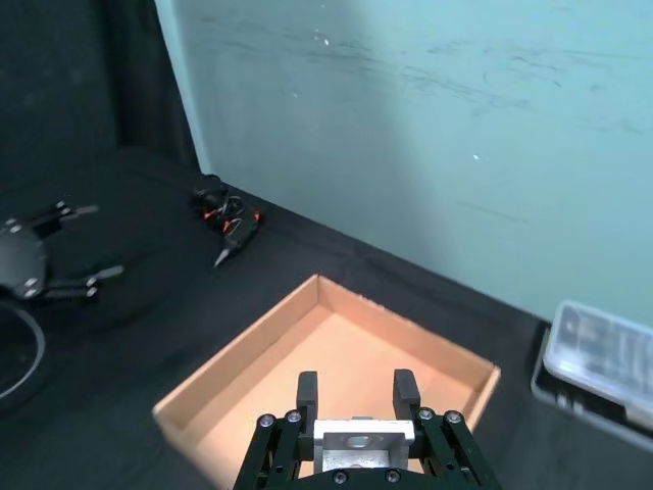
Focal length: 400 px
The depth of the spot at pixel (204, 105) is 1061 mm.
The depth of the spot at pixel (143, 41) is 901 mm.
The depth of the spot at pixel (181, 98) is 1036 mm.
